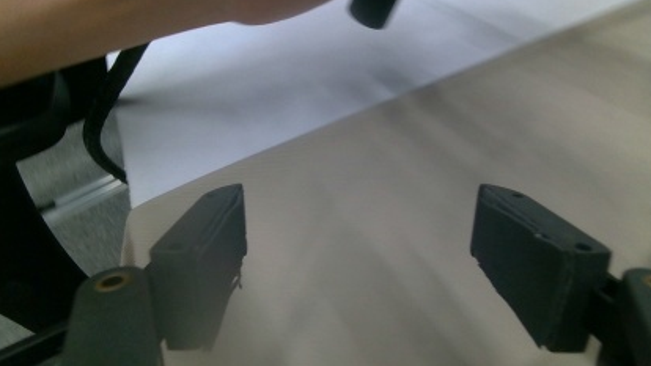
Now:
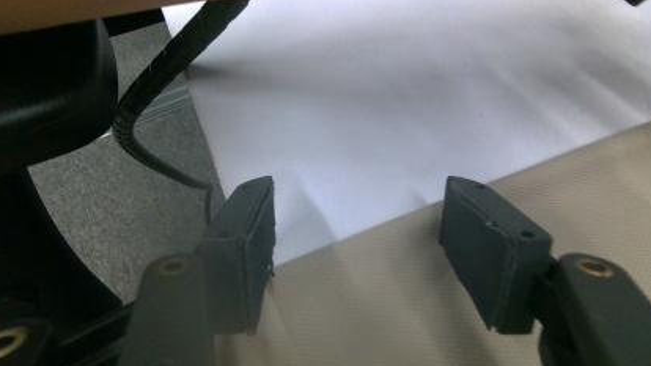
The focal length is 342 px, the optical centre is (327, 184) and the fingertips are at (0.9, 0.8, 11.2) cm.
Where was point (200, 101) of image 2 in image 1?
[122, 123]
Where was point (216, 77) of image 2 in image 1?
[138, 105]
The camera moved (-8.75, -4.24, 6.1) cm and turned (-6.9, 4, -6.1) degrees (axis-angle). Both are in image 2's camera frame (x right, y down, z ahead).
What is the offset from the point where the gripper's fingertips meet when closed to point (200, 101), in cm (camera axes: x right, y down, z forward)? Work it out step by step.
Same point in image 1: (122, 123)
Lens distortion: small
Without the rotation = (122, 123) rotated by (6.9, -4, 6.1) degrees = (91, 51)
Parallax in x = 91 - 200 = -109 px
Pixels from centre = 91 - 327 = -236 px
Depth = (focal length * move right - pixels from centre * move ahead) / parallax = (342 * (-8.75) - (-236) * 6.1) / (-109) = (-2992.5 - (-1439.6)) / (-109) = -1552.9 / (-109) = 14.2 cm
Right of the camera = (x - centre x) * depth / focal length = (200 - 327) * 14.2 / 342 = -5.3 cm
Down from the camera = (y - centre y) * depth / focal length = (101 - 184) * 14.2 / 342 = -3.4 cm
From the fingertips = (right, down, depth) - fingertips = (-5.3, -3.4, 14.2) - (0.9, 0.8, 11.2) = (-6.2, -4.2, 3.0) cm
Between the fingers? no
